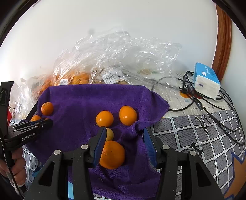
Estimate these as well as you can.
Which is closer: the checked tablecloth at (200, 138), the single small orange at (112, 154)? The single small orange.
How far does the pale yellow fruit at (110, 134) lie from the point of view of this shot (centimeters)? 14.6 centimeters.
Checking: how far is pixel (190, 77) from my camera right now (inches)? 11.0 inches.
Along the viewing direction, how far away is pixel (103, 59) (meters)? 0.267 meters.
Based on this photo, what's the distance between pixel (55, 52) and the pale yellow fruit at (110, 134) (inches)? 16.4 inches.
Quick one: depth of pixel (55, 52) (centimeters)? 28.4 centimeters.
